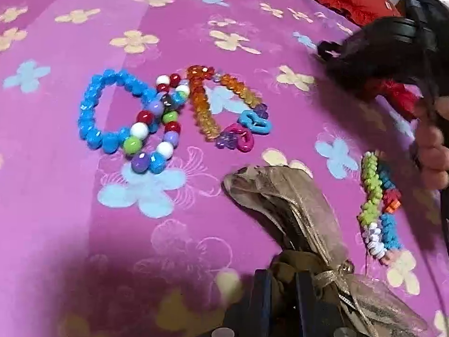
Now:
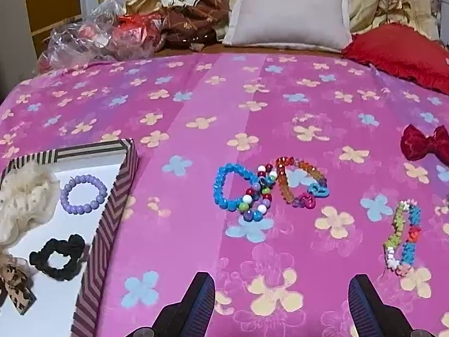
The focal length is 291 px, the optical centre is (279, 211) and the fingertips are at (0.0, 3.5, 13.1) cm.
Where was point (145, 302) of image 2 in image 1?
out of view
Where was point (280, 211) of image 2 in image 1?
[195, 154]
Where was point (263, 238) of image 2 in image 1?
[169, 208]
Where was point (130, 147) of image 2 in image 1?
out of view
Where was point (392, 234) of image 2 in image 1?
[365, 201]
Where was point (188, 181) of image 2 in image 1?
[40, 100]
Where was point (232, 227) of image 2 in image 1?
[110, 186]
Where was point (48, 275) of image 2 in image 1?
out of view
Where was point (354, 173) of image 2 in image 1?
[299, 103]
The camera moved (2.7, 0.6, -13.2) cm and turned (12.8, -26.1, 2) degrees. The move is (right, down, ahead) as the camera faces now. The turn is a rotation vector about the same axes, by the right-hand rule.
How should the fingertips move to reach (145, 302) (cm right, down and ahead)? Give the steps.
Match in image 1: out of view, so can't triangulate
Depth ≈ 21.7 cm
Right of the camera ≈ -11.2 cm
Down from the camera ≈ 7.6 cm
Offset = (right, down, depth) - fingertips = (-11.2, 7.6, 21.7) - (0.0, 3.5, 13.1) = (-11.2, 4.1, 8.6) cm
Would closing now pinch that exact spot? no
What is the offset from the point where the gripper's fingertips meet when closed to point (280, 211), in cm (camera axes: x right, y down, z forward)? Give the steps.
Match in image 1: (195, 154)
Lens distortion: small
With the camera's turn undone = (195, 154) rotated by (-12.8, 26.1, -2) degrees = (330, 222)
Disparity in x = 330 - 280 = 50 px
Pixels from centre = 330 - 279 = 51 px
Depth = (focal length × move right - pixels from centre × move ahead) / disparity = (291 × 2.7 - 51 × (-13.2)) / 50 = (785.7 - (-673.2)) / 50 = 1458.9 / 50 = 29.2 cm
Right of the camera = (x - centre x) × depth / focal length = (280 - 279) × 29.2 / 291 = 0.1 cm
Down from the camera = (y - centre y) × depth / focal length = (211 - 211) × 29.2 / 291 = 0.0 cm
Offset = (right, down, depth) - fingertips = (0.1, 0.0, 29.2) - (0.0, 3.5, 13.1) = (0.1, -3.5, 16.1) cm
Would closing now pinch that exact spot? no
